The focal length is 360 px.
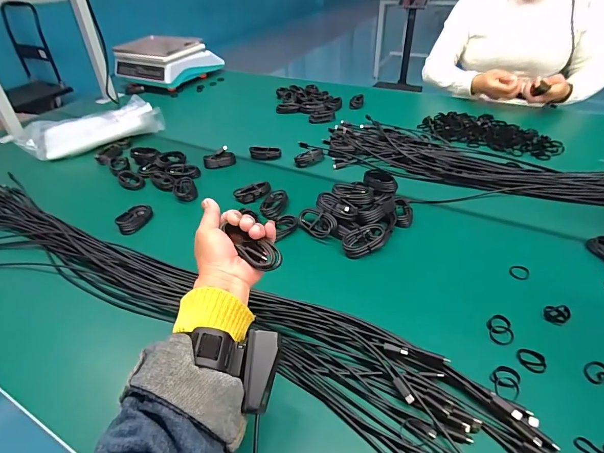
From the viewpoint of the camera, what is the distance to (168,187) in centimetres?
78.3

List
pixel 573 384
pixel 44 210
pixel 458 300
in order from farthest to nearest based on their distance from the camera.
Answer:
pixel 44 210 → pixel 458 300 → pixel 573 384

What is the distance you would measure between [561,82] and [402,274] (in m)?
0.860

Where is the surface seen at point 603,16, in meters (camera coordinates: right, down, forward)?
(0.868, -0.607, 1.087)

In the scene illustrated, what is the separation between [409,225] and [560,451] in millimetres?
369

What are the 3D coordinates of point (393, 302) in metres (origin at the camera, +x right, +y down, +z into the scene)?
(0.133, 0.112, 0.542)

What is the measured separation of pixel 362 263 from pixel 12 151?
1.017m

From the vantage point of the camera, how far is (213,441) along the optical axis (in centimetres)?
28.0

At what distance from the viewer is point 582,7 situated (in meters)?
1.080

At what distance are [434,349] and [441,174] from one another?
16.55 inches

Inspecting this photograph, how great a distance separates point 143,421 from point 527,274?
0.541 m

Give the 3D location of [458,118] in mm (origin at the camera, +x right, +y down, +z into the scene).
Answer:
(412, -284, 978)

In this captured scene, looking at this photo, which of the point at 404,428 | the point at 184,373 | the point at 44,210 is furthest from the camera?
the point at 44,210

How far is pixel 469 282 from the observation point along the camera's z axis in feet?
1.823

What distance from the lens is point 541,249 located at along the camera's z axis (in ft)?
1.921

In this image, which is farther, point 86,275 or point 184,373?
point 86,275

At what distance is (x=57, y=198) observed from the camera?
745 mm

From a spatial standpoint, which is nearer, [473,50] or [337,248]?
[337,248]

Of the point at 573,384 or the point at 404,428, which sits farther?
the point at 573,384

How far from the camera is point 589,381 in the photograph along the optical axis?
421 mm

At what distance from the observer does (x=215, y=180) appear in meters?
0.818

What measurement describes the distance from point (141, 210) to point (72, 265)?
156 millimetres

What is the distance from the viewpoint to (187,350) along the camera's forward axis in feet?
0.952
